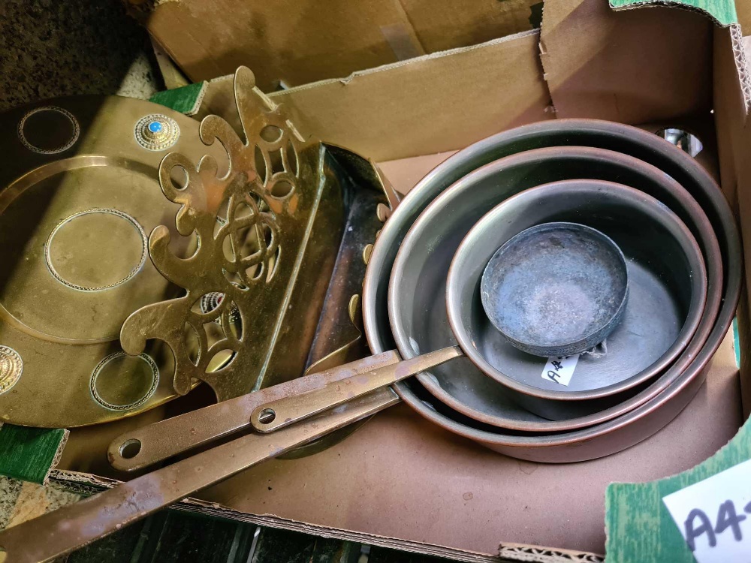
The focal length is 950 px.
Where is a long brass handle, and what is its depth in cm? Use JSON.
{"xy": [221, 418], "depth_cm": 51.3}
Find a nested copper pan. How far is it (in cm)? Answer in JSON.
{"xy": [559, 137], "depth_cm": 58.9}
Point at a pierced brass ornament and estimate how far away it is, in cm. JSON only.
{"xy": [239, 248], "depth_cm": 62.4}
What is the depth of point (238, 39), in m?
0.696
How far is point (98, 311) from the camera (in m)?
0.614
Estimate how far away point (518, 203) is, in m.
0.604
